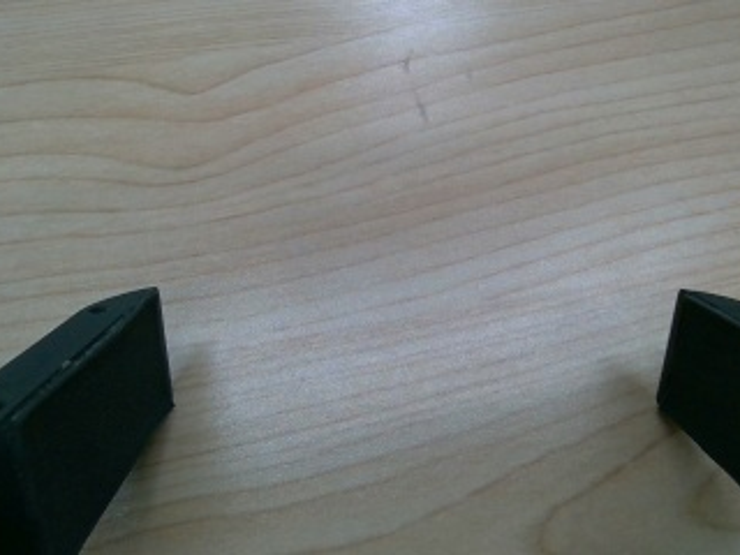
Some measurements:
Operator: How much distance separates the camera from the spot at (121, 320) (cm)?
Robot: About 7.4 cm.
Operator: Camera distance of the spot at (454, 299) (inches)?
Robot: Roughly 4.1 in from the viewpoint.
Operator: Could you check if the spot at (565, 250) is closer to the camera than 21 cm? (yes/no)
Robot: yes
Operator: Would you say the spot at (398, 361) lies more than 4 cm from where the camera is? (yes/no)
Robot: yes
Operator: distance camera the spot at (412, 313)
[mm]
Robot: It's 104 mm away.
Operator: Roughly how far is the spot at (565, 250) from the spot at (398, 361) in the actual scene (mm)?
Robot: Somewhere around 45 mm.
